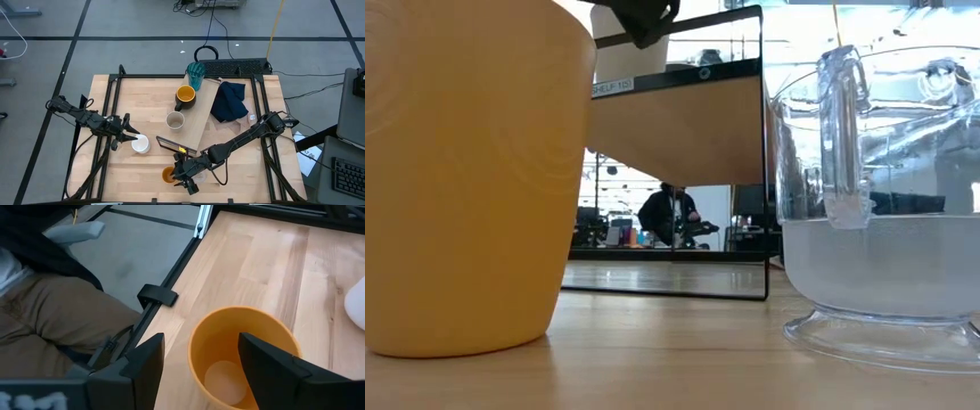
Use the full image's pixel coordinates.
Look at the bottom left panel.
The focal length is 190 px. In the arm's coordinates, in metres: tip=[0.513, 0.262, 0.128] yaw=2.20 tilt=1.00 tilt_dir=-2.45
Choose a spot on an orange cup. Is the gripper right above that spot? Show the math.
Orange cup: at (216, 344)
Going straight down, the gripper lands at: (203, 385)
Offset right in the image ≈ 0.016 m
Offset up in the image ≈ 0.033 m
Image right, in the arm's axes = (cos(yaw), sin(yaw)) = (cos(2.20), sin(2.20)) = (-0.589, 0.808)
Image up, in the arm's axes = (-sin(yaw), cos(yaw)) = (-0.808, -0.589)
Move = offset right * image right + offset up * image up = 0.016 * (-0.589, 0.808) + 0.033 * (-0.808, -0.589) = (-0.036, -0.007) m
New position = tip + move = (0.513, 0.262) + (-0.036, -0.007) = (0.477, 0.255) m
Length of the move = sqrt((-0.036)^2 + (-0.007)^2) = 0.037 m
Lined up (within 0.02 m)? 0.037 >= 0.02, so no
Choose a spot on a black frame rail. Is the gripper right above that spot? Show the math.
Black frame rail: at (178, 269)
Going straight down, the gripper lands at: (203, 385)
Offset right in the image ≈ -0.031 m
Offset up in the image ≈ 0.192 m
Image right, in the arm's axes = (cos(yaw), sin(yaw)) = (cos(2.20), sin(2.20)) = (-0.589, 0.808)
Image up, in the arm's axes = (-sin(yaw), cos(yaw)) = (-0.808, -0.589)
Move = offset right * image right + offset up * image up = -0.031 * (-0.589, 0.808) + 0.192 * (-0.808, -0.589) = (-0.137, -0.138) m
New position = tip + move = (0.513, 0.262) + (-0.137, -0.138) = (0.376, 0.124) m
Length of the move = sqrt((-0.137)^2 + (-0.138)^2) = 0.194 m
Lined up (within 0.02 m)? 0.194 >= 0.02, so no
